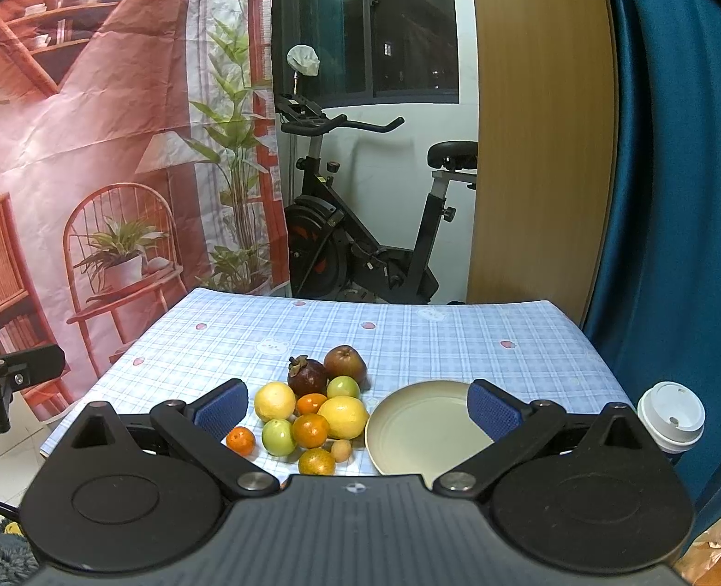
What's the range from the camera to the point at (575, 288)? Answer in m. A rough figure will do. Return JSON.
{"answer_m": 0.66}
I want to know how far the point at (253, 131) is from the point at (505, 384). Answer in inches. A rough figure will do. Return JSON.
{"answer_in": 47}
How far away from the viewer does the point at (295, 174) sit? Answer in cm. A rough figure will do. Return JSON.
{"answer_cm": 162}
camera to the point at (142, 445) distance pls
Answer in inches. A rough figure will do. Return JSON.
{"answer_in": 3}
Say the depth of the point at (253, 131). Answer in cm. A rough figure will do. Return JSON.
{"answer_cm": 117}
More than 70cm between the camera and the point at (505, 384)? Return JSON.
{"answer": false}
